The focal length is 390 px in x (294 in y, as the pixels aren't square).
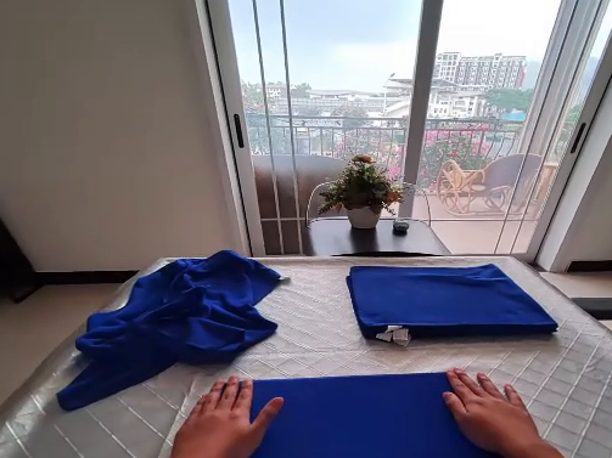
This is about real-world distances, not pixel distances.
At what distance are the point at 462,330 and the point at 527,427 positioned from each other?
25.3 cm

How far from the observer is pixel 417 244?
118.1 cm

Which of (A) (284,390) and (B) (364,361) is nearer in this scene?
(A) (284,390)

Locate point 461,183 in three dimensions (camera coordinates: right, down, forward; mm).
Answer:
(1429, -547, 3609)

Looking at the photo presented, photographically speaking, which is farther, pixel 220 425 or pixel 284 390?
pixel 284 390

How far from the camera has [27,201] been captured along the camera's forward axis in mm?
1969

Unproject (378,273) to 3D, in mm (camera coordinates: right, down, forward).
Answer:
(157, 124, 821)

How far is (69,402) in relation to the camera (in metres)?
0.478

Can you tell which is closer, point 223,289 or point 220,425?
point 220,425

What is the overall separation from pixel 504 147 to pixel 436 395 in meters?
4.955

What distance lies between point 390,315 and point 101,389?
434 millimetres

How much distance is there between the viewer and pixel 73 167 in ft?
6.208

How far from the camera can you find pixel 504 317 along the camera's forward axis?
608 mm

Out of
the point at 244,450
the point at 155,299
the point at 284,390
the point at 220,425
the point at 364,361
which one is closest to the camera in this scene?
the point at 244,450

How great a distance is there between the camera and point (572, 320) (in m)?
0.623

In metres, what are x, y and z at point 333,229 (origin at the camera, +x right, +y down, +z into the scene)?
(0.090, 0.004, 1.267)

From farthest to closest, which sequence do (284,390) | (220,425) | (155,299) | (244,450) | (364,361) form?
(155,299) > (364,361) > (284,390) > (220,425) > (244,450)

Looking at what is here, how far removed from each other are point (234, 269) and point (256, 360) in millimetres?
347

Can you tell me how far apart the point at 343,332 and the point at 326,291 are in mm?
165

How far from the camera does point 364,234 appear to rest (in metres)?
1.266

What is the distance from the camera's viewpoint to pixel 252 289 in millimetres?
777

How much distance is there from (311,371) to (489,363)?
0.270 metres

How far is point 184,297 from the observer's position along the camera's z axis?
0.711 meters
